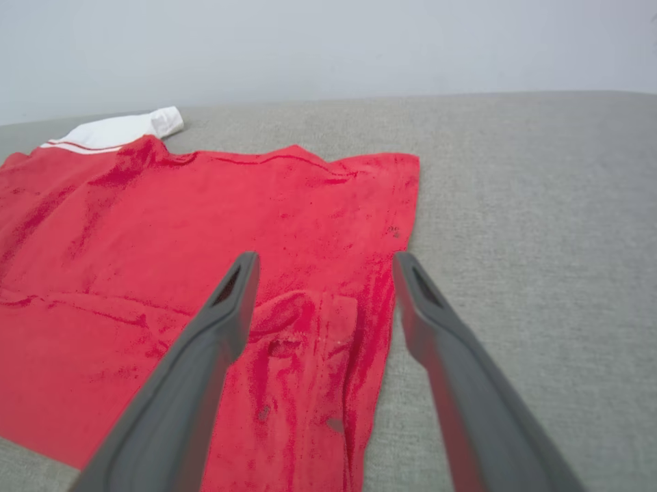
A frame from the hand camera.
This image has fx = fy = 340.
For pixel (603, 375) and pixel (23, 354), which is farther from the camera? pixel (23, 354)
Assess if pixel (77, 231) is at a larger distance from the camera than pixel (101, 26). no
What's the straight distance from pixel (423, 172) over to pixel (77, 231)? 26.8 cm
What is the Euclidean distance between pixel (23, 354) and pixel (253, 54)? 49.4 cm
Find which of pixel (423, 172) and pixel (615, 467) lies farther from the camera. pixel (423, 172)
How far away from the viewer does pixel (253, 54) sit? 51.2 cm
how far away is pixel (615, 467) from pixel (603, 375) 3.9 cm
